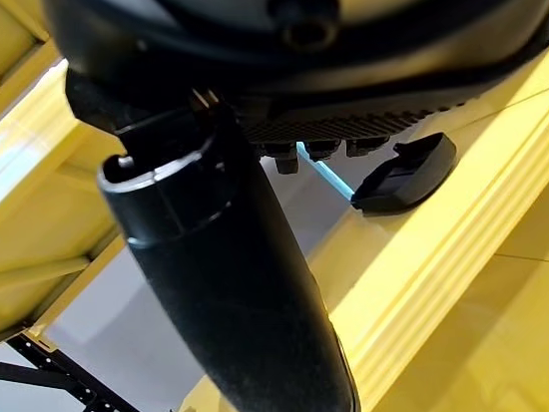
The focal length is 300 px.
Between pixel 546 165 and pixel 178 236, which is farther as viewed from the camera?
pixel 546 165

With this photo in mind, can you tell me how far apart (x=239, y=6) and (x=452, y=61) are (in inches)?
1.78

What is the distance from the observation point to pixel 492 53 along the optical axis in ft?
0.213

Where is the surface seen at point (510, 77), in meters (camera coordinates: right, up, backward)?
(0.363, 0.198, -0.452)

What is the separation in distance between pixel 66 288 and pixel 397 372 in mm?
704

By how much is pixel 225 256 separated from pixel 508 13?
0.079 m

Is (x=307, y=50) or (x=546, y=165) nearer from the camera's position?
(x=307, y=50)

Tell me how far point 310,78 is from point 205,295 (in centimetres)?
5.0

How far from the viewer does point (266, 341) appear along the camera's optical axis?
0.073 meters

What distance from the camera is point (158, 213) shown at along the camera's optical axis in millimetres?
62

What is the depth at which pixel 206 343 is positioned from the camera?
0.235 ft

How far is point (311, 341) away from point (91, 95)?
75 mm

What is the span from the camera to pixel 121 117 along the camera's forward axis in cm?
6.3

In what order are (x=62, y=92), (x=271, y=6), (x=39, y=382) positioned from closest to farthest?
1. (x=271, y=6)
2. (x=62, y=92)
3. (x=39, y=382)

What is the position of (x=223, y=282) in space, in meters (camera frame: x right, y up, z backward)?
(-0.011, -0.017, -0.066)

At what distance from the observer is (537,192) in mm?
282

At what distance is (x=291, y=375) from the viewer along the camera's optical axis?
78 millimetres

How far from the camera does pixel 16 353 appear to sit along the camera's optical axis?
678mm

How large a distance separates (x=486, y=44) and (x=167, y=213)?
76 millimetres

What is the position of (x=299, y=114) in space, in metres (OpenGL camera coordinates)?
(0.006, 0.020, -0.066)

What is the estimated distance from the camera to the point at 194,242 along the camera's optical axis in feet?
0.206

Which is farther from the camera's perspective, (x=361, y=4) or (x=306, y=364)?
(x=306, y=364)

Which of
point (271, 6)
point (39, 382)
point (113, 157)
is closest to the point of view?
point (271, 6)
